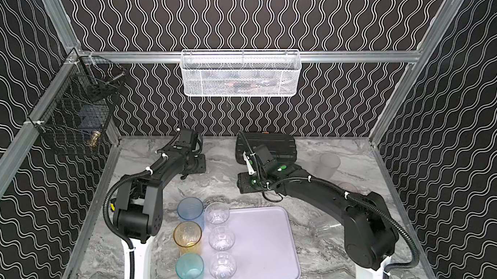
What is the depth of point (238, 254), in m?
0.913
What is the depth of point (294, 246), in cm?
90.0
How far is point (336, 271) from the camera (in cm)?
86.3
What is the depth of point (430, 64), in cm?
92.2
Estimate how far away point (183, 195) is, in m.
1.038
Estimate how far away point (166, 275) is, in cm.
85.3
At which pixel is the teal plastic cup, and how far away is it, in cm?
(190, 268), 85.3 cm
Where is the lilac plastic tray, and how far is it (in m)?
(265, 251), 0.896 m
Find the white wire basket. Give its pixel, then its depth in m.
(209, 72), 1.298 m
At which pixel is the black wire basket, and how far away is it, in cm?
(74, 114), 95.2 cm
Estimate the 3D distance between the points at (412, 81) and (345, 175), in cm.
42.0
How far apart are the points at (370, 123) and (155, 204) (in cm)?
102.8
